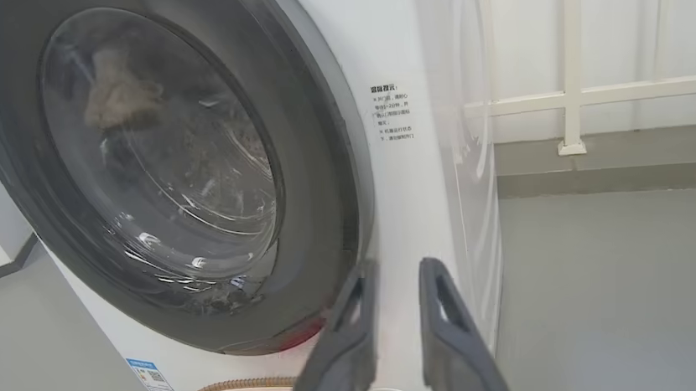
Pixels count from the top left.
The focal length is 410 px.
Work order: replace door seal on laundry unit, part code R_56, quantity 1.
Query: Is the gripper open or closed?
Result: The gripper is open.
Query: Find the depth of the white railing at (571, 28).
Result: 84.1 centimetres.
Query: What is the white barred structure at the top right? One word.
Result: Railing
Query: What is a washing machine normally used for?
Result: It is used for washing clothes and other laundry.
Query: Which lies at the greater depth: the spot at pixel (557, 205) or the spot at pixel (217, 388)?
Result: The spot at pixel (557, 205).
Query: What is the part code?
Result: R_56
